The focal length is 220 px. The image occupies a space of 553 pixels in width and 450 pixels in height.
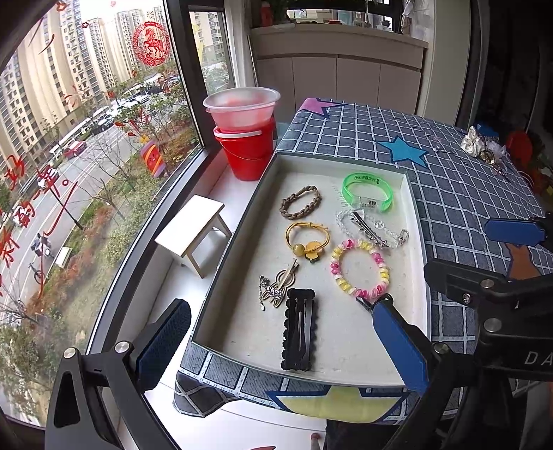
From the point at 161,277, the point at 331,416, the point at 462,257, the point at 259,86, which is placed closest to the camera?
the point at 331,416

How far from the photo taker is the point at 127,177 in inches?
28.47

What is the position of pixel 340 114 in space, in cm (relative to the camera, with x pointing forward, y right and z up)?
(52.1, 17.1, 30.3)

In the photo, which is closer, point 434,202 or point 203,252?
point 434,202

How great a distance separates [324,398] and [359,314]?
9.0 cm

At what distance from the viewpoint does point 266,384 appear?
159mm

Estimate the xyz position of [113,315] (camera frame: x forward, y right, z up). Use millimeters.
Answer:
(582, -601, -317)

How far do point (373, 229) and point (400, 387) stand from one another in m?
0.189

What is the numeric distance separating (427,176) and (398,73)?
1.233 meters

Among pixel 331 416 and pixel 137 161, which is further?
pixel 137 161

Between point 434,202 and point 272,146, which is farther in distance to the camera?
point 272,146

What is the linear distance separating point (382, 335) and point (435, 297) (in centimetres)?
16.7

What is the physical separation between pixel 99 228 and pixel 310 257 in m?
0.790

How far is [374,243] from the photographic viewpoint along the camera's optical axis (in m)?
0.242

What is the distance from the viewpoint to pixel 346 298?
0.205m

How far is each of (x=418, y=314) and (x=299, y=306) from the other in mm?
125

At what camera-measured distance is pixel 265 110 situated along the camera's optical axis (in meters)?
0.959

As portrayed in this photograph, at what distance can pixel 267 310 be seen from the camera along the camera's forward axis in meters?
0.207

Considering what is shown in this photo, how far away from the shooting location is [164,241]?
2.536 ft

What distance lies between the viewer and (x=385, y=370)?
0.497ft

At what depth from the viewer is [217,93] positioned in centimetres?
104.1

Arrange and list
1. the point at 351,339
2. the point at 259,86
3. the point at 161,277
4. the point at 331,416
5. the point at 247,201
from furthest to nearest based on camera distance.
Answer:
the point at 259,86
the point at 247,201
the point at 161,277
the point at 351,339
the point at 331,416

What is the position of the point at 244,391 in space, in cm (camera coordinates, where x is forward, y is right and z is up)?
(15.3, -3.0, -14.9)
